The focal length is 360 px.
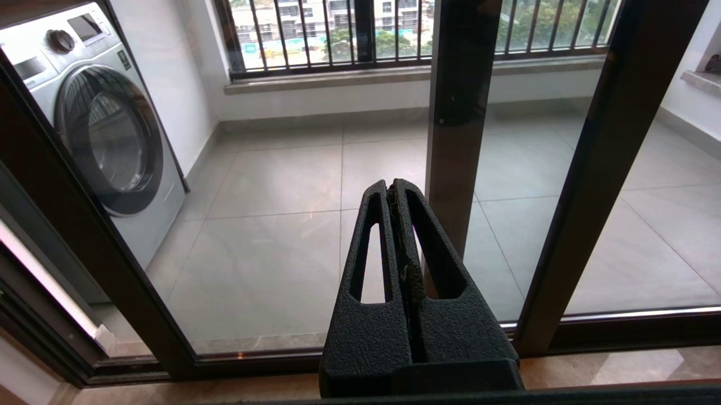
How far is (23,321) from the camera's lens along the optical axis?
2.754 feet

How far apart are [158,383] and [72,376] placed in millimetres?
216

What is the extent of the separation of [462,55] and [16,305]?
3.534 feet

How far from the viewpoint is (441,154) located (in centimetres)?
55.7

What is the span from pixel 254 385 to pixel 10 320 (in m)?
0.573

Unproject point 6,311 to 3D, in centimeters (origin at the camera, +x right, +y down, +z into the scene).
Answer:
(-80.7, 24.2, 80.8)

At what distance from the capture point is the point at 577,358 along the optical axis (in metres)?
0.947

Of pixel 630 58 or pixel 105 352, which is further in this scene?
pixel 105 352

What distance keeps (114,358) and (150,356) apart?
4.60 inches

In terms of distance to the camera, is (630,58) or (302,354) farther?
(302,354)

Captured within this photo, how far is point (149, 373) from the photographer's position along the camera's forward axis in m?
1.035

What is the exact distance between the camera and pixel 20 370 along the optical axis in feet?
2.737

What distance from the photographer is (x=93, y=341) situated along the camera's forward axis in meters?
1.047

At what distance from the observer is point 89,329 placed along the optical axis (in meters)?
1.047

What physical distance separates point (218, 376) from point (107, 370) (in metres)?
0.351

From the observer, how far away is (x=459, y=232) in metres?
0.668

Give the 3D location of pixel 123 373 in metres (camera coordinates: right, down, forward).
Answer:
(-0.703, 0.494, 1.044)

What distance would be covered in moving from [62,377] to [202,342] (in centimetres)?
34.5

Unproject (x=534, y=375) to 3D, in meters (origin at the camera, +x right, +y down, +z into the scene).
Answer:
(0.437, 0.439, 0.922)

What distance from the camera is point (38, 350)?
87.2cm
